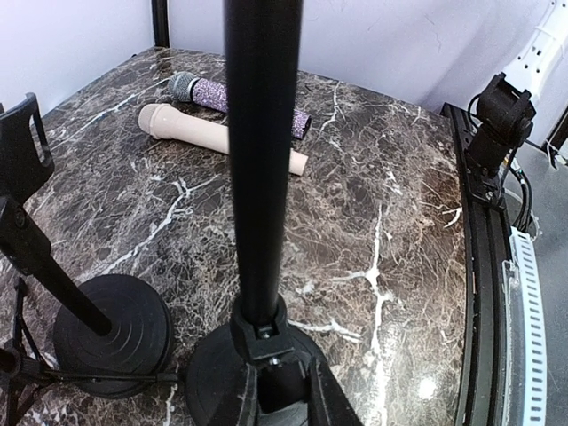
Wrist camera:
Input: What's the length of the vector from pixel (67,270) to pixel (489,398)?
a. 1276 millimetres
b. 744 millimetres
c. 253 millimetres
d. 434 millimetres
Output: d. 434 millimetres
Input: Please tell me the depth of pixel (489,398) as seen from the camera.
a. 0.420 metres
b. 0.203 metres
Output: b. 0.203 metres
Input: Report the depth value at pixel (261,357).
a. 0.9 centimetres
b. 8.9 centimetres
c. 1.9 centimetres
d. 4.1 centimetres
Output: b. 8.9 centimetres
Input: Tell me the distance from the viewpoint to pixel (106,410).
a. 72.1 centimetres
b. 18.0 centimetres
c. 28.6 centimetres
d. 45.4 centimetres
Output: b. 18.0 centimetres
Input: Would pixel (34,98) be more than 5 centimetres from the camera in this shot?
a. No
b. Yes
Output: b. Yes
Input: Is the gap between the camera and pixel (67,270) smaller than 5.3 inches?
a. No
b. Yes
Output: a. No
